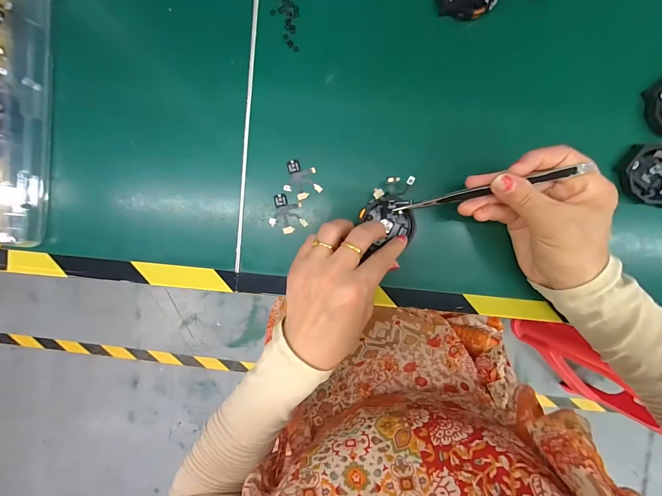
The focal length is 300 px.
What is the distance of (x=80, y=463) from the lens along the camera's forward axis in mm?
1159

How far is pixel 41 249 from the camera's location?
27.7cm

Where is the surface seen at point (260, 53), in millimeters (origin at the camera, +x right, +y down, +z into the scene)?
(-61, -170, 262)

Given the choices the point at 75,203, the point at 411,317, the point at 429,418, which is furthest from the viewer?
the point at 411,317

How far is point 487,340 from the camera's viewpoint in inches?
16.83

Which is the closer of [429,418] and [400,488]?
[400,488]

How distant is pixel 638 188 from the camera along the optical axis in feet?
0.86

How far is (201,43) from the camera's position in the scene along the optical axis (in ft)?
1.58

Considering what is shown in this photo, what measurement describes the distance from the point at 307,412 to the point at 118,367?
1044mm

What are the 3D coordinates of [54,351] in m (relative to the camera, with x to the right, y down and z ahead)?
(-1.153, 0.432, 1.250)

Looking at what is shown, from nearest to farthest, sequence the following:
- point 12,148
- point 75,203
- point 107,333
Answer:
point 12,148 < point 75,203 < point 107,333

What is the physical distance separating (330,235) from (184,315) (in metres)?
1.05

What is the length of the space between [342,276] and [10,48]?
351 millimetres

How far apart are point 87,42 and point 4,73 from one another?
0.12 m

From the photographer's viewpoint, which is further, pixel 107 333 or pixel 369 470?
pixel 107 333

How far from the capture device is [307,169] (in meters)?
0.27

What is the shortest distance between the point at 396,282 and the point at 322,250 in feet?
0.29

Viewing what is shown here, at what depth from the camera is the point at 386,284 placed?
27.5 centimetres

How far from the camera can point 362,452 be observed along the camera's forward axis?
220mm

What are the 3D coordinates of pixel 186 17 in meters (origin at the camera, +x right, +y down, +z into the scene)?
(-0.216, -0.345, 0.449)

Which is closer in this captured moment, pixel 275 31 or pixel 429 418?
pixel 429 418

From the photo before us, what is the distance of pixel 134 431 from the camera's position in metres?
1.12

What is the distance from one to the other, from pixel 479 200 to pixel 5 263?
430 millimetres
